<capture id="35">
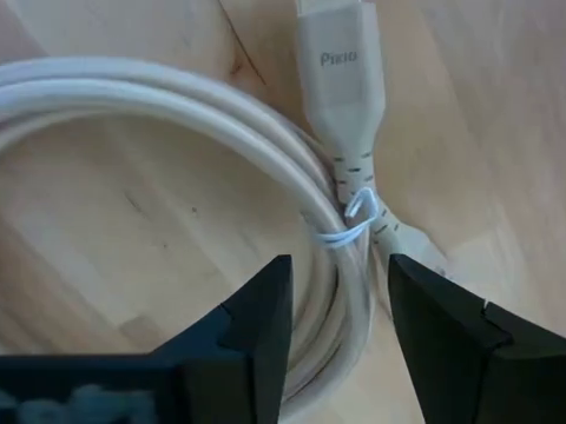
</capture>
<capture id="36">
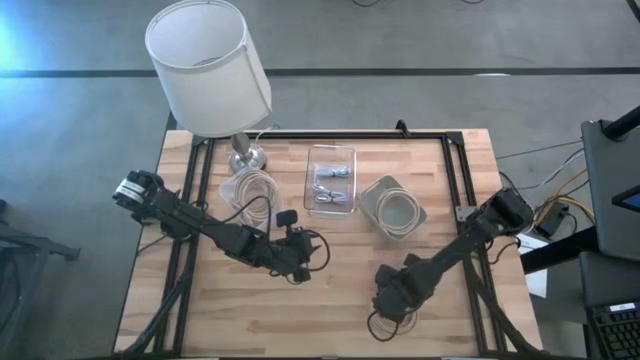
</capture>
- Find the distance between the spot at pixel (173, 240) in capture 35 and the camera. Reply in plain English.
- Measured from the camera, the spot at pixel (173, 240) in capture 35 is 4.9 inches away.
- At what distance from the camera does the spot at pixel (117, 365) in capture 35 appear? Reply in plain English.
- The camera's distance to the spot at pixel (117, 365) in capture 35 comes out to 1.4 inches.
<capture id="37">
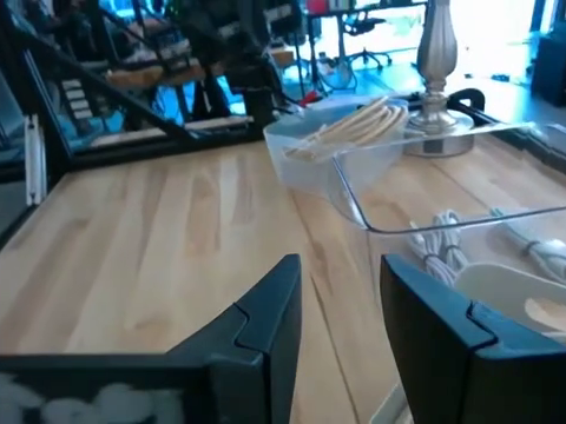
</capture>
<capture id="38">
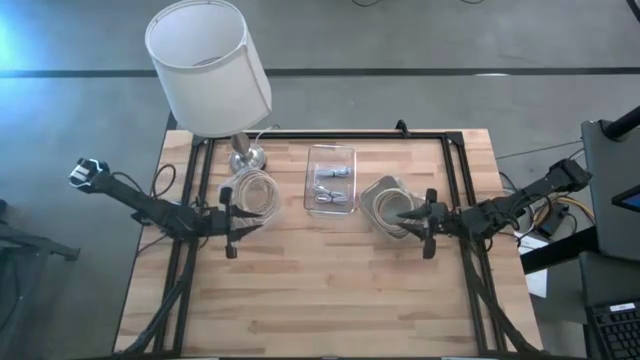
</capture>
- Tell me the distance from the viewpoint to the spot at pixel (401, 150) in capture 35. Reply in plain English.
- Seen from the camera, the spot at pixel (401, 150) in capture 35 lies at a depth of 4.3 inches.
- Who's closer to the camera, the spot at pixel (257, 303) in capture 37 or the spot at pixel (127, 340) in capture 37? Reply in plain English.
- In the comparison between the spot at pixel (257, 303) in capture 37 and the spot at pixel (127, 340) in capture 37, the closer to the camera is the spot at pixel (257, 303) in capture 37.
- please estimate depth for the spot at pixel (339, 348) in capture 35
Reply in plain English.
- The camera is separated from the spot at pixel (339, 348) in capture 35 by 4.4 inches.
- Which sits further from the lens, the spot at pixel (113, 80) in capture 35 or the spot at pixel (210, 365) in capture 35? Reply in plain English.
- Comparing how far the spot at pixel (210, 365) in capture 35 and the spot at pixel (113, 80) in capture 35 are from the camera, the farther is the spot at pixel (113, 80) in capture 35.
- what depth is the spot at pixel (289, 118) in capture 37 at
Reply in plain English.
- The spot at pixel (289, 118) in capture 37 is at a depth of 21.9 inches.
